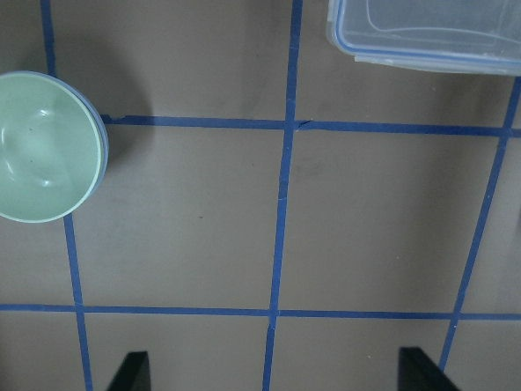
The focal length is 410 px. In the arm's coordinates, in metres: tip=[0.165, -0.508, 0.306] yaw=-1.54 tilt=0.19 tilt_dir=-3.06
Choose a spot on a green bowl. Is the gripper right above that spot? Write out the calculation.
Green bowl: at (33, 141)
Going straight down, the gripper lands at: (248, 179)
Gap right in the picture ≈ -0.224 m
Gap up in the picture ≈ 0.052 m
Picture right, in the arm's axes = (cos(yaw), sin(yaw)) = (cos(-1.54), sin(-1.54)) = (0.031, -1.000)
Picture up, in the arm's axes = (-sin(yaw), cos(yaw)) = (1.000, 0.031)
Move = gap right × picture right + gap up × picture up = -0.224 × (0.031, -1.000) + 0.052 × (1.000, 0.031) = (0.045, 0.226) m
Target = tip + move = (0.165, -0.508) + (0.045, 0.226) = (0.210, -0.282) m
Distance to move = √(0.045² + 0.226²) = 0.230 m
Lined up (within 0.02 m)? 0.230 ≥ 0.02, so no
